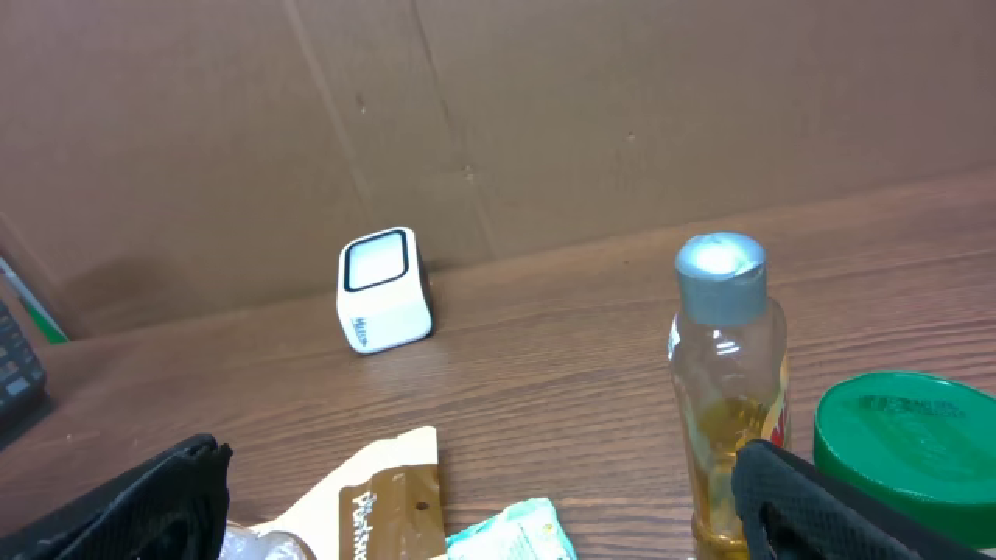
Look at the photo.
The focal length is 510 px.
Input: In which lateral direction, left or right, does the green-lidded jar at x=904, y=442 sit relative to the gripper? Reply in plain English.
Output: right
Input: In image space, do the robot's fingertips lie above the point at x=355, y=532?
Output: Yes.
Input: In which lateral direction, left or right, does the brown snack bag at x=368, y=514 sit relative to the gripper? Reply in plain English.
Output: left
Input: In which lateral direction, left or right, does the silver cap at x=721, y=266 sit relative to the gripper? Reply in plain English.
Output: right
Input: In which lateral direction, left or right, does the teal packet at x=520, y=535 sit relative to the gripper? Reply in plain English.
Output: right
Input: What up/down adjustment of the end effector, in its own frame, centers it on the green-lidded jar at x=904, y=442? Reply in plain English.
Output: It's 6.2 cm down.
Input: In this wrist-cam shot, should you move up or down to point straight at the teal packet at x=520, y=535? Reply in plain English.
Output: Should be down.
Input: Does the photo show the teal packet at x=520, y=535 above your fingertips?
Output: No.
